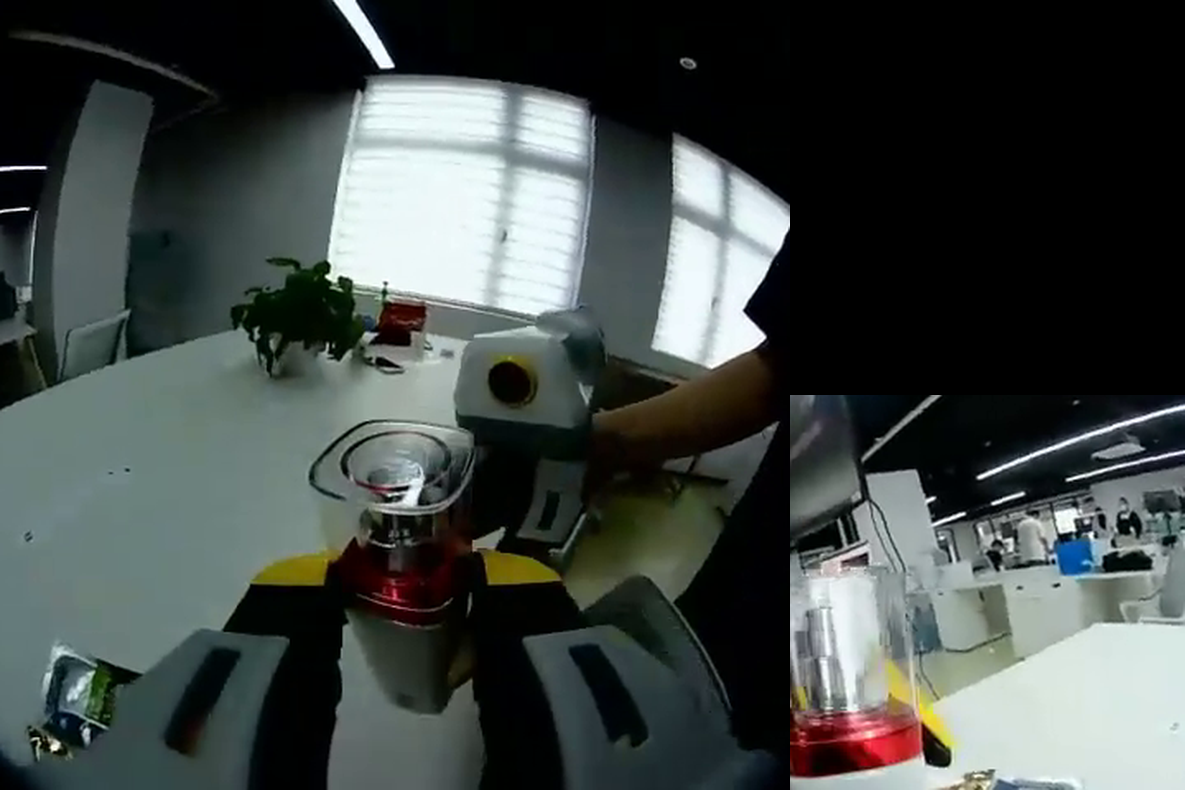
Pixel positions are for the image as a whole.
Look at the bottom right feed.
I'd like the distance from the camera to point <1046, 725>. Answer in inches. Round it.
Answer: About 23 in.
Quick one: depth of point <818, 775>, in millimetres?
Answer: About 71 mm.
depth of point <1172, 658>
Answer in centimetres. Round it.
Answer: About 78 cm.
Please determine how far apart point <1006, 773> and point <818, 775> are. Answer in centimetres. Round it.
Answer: About 44 cm.
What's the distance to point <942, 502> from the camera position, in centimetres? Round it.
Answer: About 587 cm.
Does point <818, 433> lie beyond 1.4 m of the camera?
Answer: Nope.
